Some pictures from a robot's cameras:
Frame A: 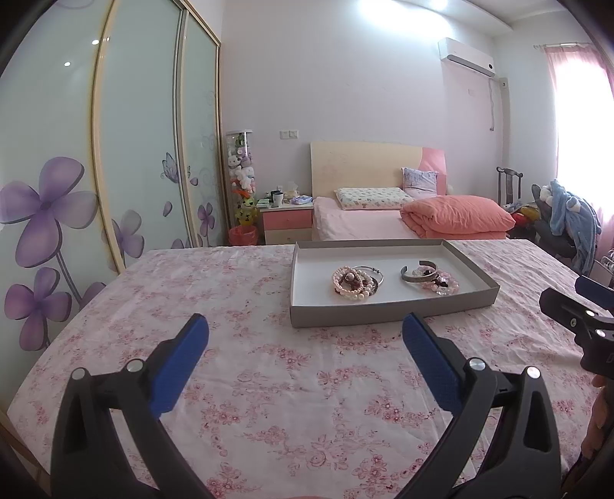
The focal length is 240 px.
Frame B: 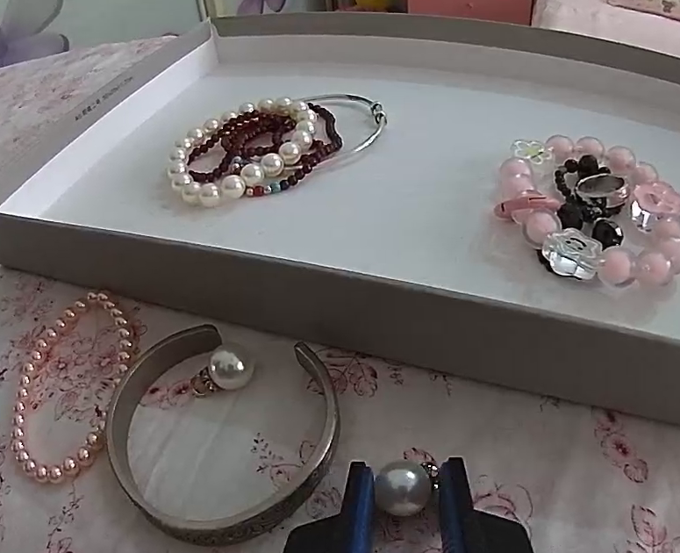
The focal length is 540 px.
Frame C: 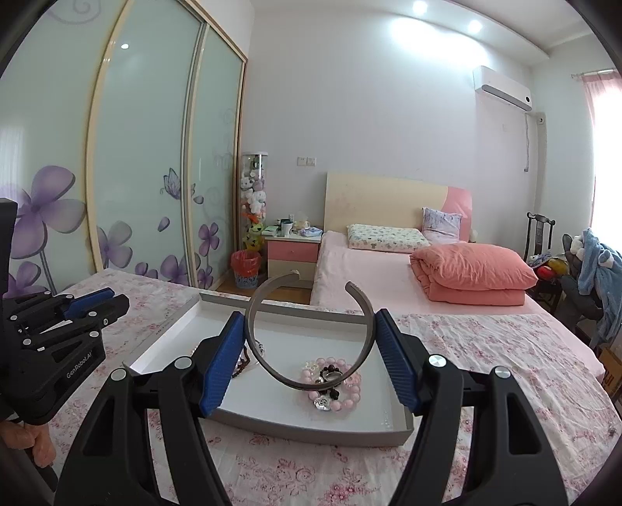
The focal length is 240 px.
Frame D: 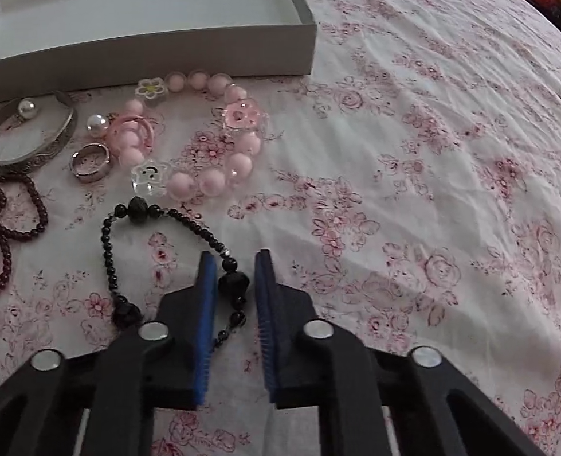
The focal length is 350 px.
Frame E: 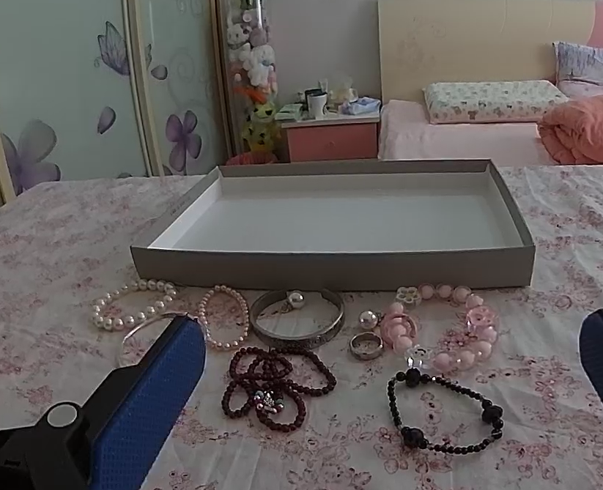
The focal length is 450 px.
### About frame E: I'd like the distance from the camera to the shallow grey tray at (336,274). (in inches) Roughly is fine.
roughly 13 in

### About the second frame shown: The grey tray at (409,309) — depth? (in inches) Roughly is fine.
roughly 5 in

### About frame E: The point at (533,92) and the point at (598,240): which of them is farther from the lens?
the point at (533,92)

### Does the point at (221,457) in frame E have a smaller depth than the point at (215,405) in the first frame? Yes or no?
no

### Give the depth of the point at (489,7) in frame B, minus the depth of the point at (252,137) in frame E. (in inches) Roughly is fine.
-27 in

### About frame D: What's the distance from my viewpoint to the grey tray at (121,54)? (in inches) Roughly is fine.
roughly 6 in

